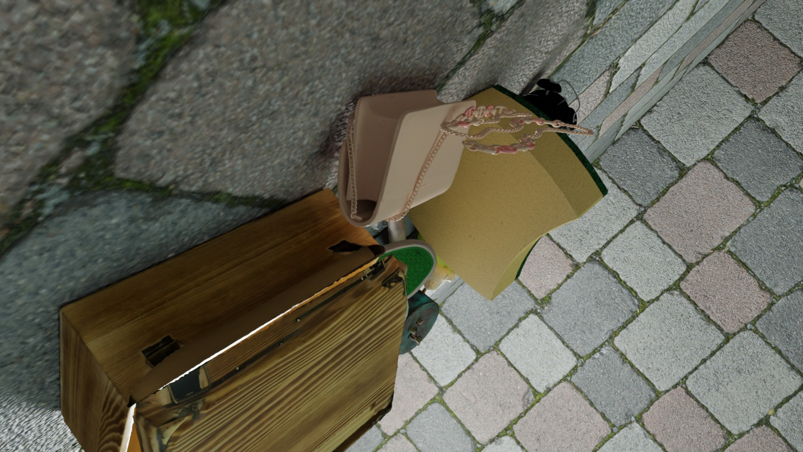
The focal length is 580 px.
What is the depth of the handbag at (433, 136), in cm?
51.9
